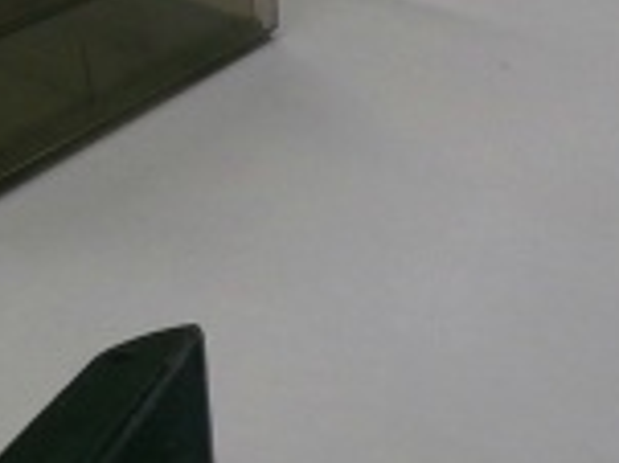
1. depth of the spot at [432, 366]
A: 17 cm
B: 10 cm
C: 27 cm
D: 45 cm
A
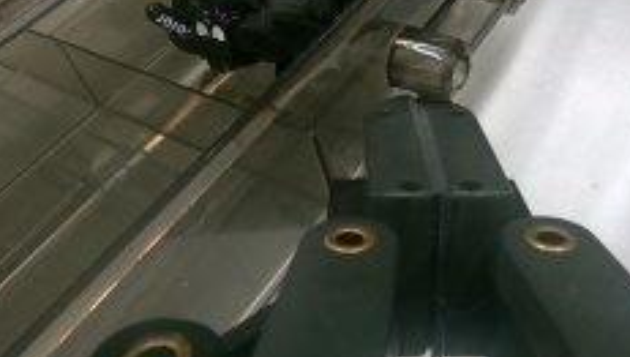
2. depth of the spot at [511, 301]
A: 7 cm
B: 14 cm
A
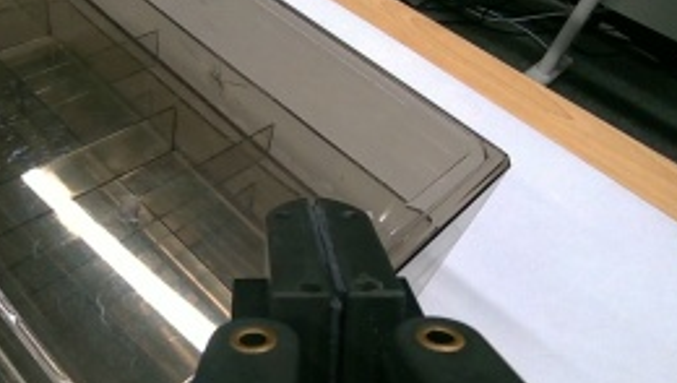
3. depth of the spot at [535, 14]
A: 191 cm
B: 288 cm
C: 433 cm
A
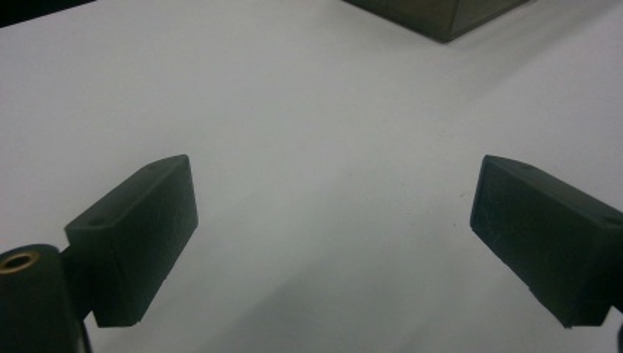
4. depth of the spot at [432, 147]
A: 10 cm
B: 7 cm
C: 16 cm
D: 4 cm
C
